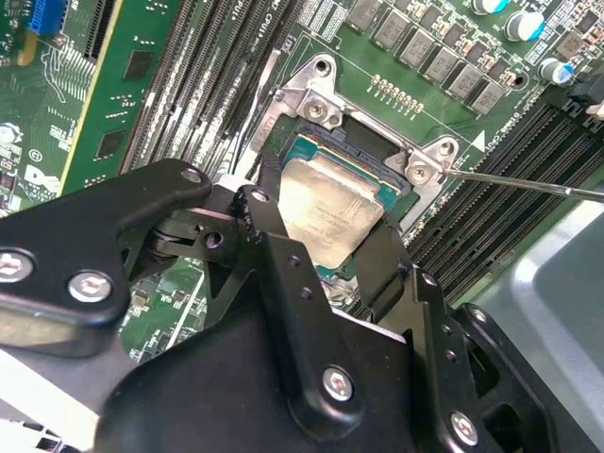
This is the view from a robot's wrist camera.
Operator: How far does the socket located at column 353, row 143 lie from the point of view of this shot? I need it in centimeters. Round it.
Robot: 14 centimeters from the camera.
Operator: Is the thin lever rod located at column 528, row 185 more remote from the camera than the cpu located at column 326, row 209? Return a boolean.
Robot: False
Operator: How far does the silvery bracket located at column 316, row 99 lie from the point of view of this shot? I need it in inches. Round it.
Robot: Approximately 5 inches.
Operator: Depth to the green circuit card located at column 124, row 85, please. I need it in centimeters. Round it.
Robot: 12 centimeters or so.
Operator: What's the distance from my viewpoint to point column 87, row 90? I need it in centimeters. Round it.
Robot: 14 centimeters or so.
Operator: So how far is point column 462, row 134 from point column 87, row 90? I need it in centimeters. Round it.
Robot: roughly 14 centimeters
